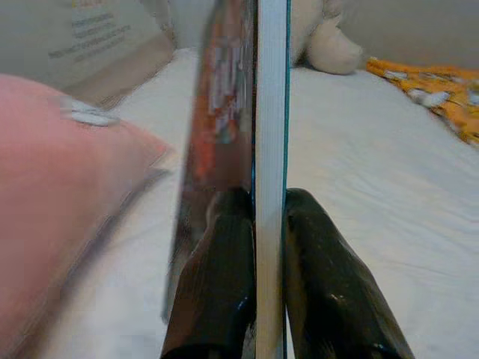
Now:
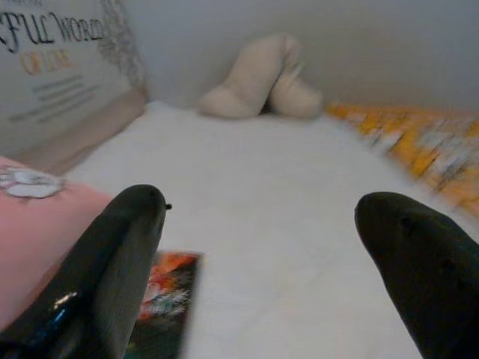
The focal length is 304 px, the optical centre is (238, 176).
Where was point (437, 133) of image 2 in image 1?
out of view
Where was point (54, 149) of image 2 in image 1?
[90, 90]
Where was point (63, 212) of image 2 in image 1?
[120, 143]
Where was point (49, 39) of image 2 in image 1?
out of view
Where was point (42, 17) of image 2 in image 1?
out of view
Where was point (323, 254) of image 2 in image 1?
[370, 207]
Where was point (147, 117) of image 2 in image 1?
[177, 65]
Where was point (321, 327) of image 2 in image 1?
[374, 274]
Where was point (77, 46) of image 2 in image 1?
out of view
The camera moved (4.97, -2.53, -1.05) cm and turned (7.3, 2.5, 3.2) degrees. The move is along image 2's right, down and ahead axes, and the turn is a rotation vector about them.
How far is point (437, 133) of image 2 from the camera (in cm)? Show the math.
Match in image 1: out of view, so can't triangulate
Depth by eye ≈ 103.9 cm
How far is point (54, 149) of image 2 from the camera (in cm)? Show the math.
Match in image 1: (90, 90)
Lens distortion: small
Corrected for the turn = (90, 90) rotated by (-7.3, -2.5, -3.2) degrees = (74, 138)
Parallax in x = 74 - 54 = 20 px
Pixels from centre = 74 - 238 = -164 px
Depth = (focal length · move right - pixels from centre · move ahead) / parallax = (304 · 4.97 - (-164) · (-1.05)) / 20 = (1510.88 - 172.2) / 20 = 1338.68 / 20 = 66.9 cm
